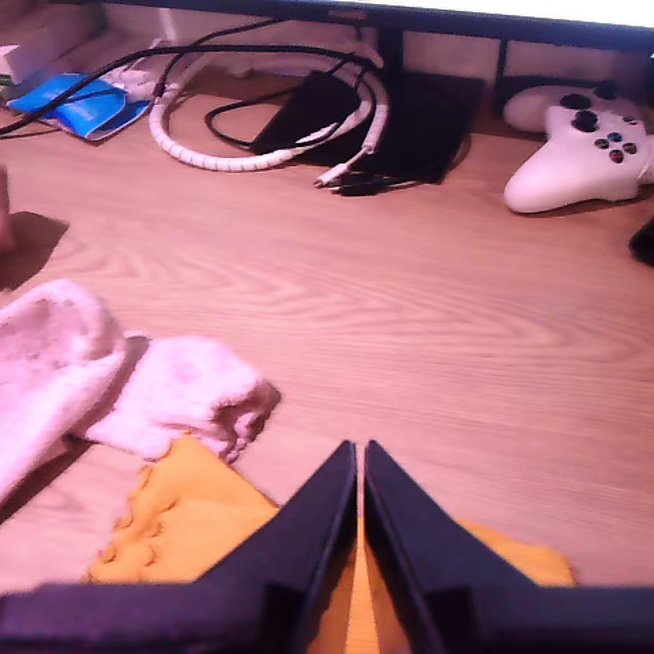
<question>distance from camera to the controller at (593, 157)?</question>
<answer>453 millimeters</answer>
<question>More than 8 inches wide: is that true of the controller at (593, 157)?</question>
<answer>no</answer>
